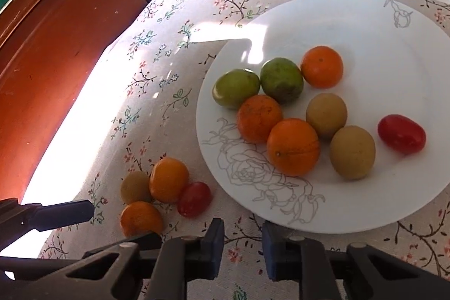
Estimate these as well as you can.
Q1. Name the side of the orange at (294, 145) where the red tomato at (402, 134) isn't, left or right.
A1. left

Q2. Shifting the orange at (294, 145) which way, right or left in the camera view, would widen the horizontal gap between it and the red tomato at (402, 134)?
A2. left

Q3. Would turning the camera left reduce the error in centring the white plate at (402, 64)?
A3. no

